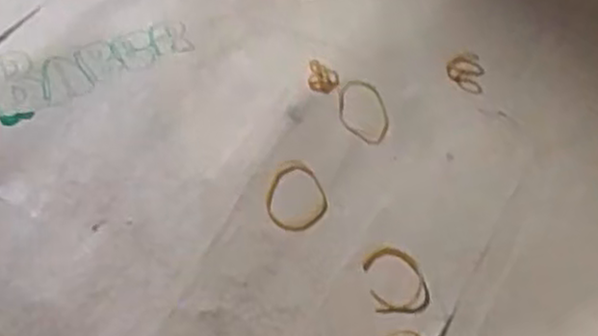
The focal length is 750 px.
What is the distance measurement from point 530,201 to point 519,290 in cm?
6.3

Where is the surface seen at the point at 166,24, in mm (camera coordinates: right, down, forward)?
(-100, -108, 550)

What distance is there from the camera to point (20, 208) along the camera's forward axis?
456 mm

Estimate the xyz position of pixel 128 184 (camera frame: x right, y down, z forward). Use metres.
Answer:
(-0.108, 0.010, 0.468)

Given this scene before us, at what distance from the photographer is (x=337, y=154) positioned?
487mm

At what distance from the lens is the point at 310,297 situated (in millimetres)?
423

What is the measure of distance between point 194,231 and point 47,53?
191 mm

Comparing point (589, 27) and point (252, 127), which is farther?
point (589, 27)

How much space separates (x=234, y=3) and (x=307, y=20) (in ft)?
0.190

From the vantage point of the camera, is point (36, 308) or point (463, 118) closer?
point (36, 308)

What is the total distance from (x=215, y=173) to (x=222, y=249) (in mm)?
55

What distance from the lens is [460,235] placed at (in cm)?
45.1

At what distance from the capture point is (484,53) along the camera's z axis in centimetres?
54.1

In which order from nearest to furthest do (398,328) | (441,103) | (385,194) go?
(398,328) < (385,194) < (441,103)

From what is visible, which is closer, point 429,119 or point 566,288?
point 566,288

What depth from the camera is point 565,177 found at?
0.485m

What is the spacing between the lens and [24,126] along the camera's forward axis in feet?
1.622

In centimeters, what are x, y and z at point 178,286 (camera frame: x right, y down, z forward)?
(-6.9, 6.7, 42.5)

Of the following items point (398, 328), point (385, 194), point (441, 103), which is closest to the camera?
point (398, 328)

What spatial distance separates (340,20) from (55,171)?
238 millimetres

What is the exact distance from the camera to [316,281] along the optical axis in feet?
1.408

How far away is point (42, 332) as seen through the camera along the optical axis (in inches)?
16.07

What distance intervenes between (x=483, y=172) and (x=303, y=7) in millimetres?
196
